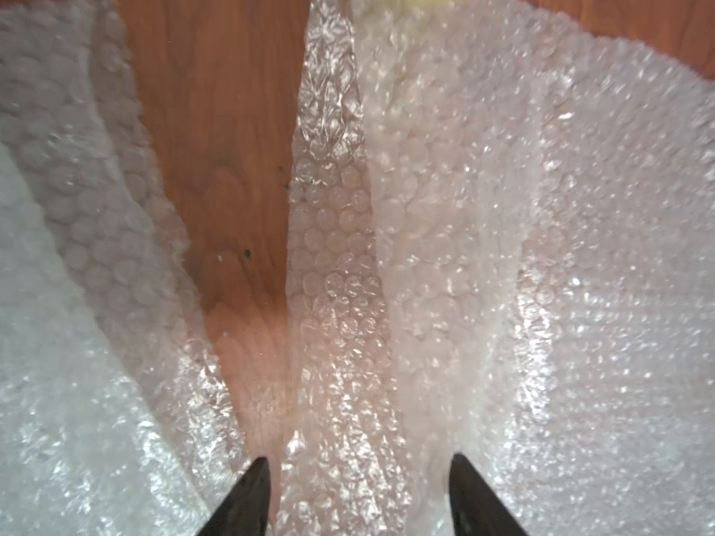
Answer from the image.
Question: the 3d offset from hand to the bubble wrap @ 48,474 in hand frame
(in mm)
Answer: left by 133 millimeters, then down by 41 millimeters, then forward by 24 millimeters

